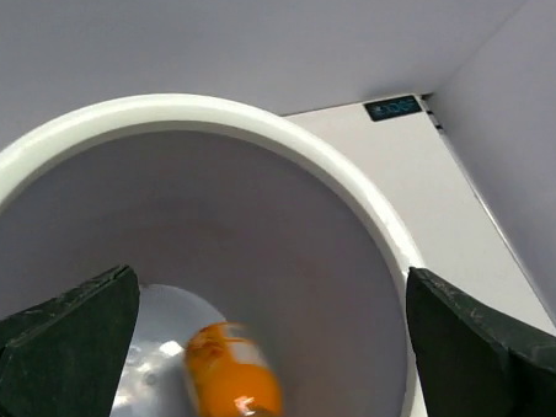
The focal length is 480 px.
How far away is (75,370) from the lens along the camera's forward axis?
107 millimetres

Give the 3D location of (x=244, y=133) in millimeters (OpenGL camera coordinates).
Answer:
(-20, 44, -284)

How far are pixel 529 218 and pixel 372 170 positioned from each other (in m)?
0.275

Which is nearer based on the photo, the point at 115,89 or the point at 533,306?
the point at 115,89

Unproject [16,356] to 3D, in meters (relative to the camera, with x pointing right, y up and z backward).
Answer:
(-0.046, -0.026, -0.084)

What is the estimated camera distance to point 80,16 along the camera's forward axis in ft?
1.212

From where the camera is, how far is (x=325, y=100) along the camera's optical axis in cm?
66.9

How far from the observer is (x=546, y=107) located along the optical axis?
2.204 feet

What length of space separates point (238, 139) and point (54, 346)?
0.204 meters

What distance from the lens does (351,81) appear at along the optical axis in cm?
65.5

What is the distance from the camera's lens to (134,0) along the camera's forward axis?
1.241 ft

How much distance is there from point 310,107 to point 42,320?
602mm

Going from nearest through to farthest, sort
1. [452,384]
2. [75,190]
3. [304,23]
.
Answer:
[452,384] → [75,190] → [304,23]

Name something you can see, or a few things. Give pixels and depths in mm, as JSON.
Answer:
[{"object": "stubby orange bottle", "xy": [233, 397], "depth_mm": 306}, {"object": "bin", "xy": [186, 115], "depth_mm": 270}]

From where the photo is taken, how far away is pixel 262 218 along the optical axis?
0.351 metres

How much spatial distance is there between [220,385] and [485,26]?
615 mm

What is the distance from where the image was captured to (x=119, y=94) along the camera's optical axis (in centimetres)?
47.1
